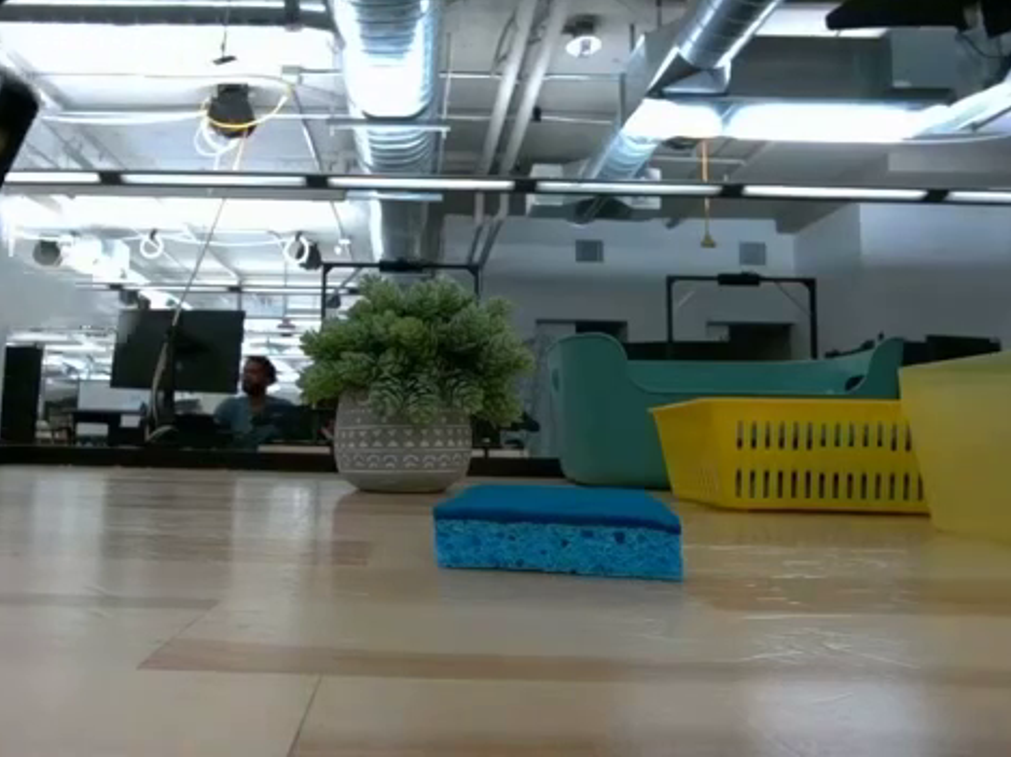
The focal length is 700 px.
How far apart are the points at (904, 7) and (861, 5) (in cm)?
2.5
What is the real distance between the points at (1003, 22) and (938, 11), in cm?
4.7
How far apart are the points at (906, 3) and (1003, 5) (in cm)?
5.2
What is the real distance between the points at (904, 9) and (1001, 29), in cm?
6.6
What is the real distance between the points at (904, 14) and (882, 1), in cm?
1.7
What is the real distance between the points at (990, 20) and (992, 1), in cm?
3.3
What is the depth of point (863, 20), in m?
0.472
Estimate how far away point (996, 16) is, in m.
0.445
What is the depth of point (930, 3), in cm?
44.8
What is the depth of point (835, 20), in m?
0.482
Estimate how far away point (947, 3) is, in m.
0.443
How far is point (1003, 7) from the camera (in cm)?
43.9
